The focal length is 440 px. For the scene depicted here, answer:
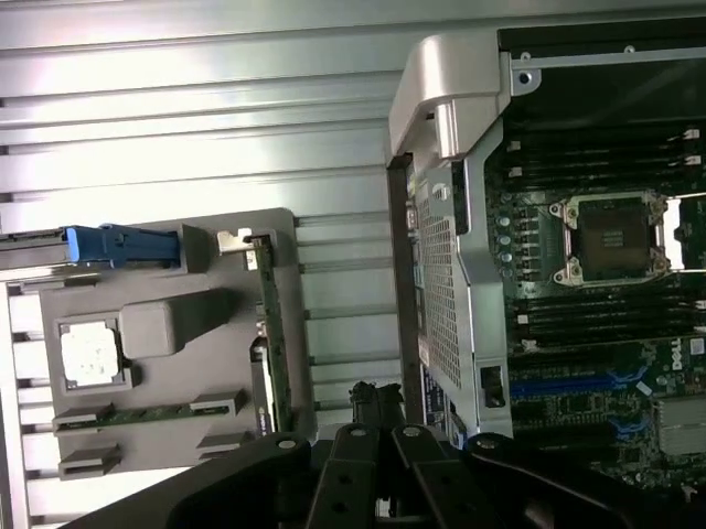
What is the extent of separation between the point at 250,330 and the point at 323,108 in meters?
0.199

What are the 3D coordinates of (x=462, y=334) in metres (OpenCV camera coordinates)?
(0.056, 0.033, 0.220)

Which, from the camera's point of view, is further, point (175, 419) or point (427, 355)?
point (175, 419)

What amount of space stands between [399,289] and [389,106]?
157 mm

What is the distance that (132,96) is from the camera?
369mm

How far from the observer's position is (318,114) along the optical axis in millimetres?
371

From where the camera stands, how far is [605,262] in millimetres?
356

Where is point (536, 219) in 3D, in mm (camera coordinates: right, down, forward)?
(152, -41, 355)

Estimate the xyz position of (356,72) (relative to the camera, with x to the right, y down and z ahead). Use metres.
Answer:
(0.004, -0.168, 0.368)

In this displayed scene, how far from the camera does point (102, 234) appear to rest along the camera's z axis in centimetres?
21.9

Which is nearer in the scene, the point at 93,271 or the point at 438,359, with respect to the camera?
the point at 93,271

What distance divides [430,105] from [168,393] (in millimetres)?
313

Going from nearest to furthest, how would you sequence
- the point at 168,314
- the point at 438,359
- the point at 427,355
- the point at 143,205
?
the point at 168,314
the point at 438,359
the point at 427,355
the point at 143,205

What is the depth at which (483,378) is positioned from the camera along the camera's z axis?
20.6cm

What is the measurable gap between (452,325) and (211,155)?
0.254 m

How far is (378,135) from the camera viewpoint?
371 millimetres

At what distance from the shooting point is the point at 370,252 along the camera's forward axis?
14.75 inches

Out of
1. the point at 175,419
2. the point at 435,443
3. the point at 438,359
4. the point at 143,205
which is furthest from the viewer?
the point at 143,205

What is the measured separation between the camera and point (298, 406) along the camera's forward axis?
37.0cm

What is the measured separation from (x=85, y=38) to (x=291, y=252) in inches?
10.06

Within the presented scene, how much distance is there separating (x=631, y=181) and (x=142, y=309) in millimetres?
376

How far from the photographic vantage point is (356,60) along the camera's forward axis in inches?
14.49
